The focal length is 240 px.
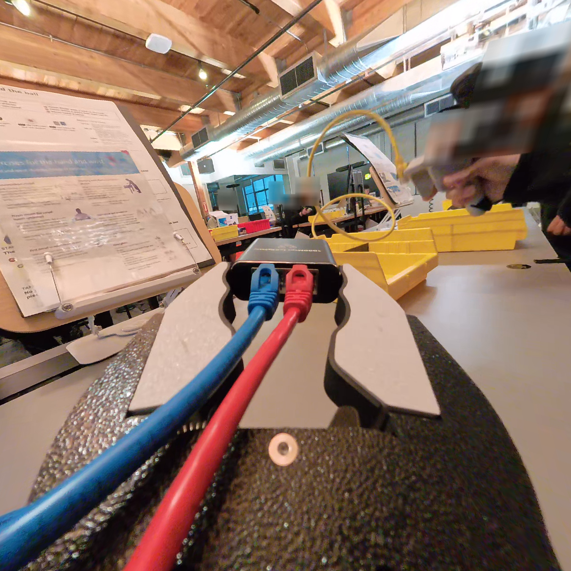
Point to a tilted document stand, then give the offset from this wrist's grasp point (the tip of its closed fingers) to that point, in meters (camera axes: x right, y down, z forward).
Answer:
[83, 200], offset (-0.342, -0.133, 0.263)

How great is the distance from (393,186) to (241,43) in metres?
4.096

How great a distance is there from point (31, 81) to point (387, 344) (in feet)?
20.248

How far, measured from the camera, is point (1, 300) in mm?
309

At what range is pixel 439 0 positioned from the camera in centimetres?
244.7

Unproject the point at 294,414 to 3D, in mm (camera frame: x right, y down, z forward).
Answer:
(8, 120, 223)

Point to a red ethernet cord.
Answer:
(298, 288)

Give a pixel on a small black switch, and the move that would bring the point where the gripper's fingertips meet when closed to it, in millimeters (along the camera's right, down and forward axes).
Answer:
(285, 266), offset (1, 1, -23)

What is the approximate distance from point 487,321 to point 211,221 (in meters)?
2.687

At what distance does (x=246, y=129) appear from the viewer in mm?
4714

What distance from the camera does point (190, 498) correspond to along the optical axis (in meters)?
0.042

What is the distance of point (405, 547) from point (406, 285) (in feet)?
1.358

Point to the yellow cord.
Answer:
(349, 204)

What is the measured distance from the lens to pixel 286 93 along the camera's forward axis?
360.4cm

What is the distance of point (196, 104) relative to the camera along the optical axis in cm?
397.5

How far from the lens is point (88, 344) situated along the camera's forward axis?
1.515 feet

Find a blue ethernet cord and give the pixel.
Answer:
(261, 288)

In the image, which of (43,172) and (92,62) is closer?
(43,172)

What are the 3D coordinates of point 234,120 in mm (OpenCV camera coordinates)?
(-954, -3109, 4509)

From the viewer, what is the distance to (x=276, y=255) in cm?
12.8

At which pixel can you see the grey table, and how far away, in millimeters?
[482, 324], 308 millimeters

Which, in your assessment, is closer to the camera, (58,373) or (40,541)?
(40,541)

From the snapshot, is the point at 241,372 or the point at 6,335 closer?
the point at 241,372
